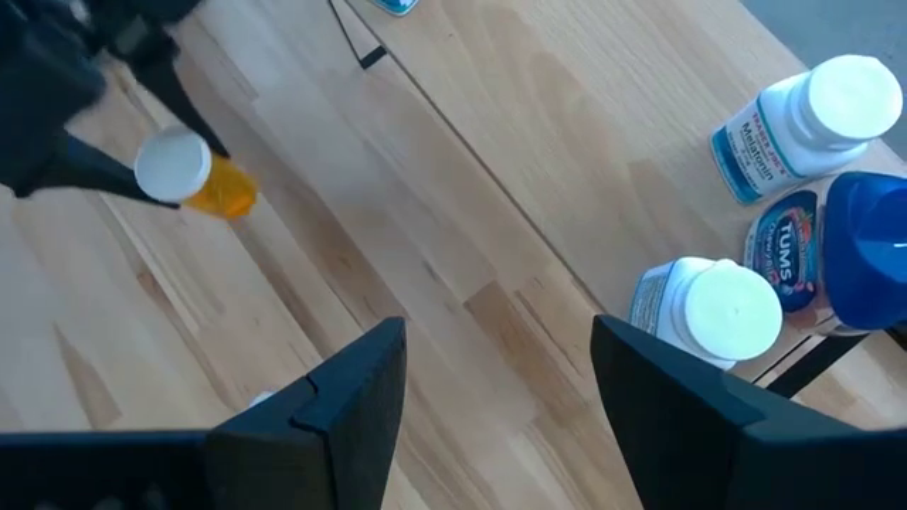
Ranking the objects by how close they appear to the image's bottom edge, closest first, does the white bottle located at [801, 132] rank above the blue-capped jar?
no
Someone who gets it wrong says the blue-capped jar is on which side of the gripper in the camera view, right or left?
left
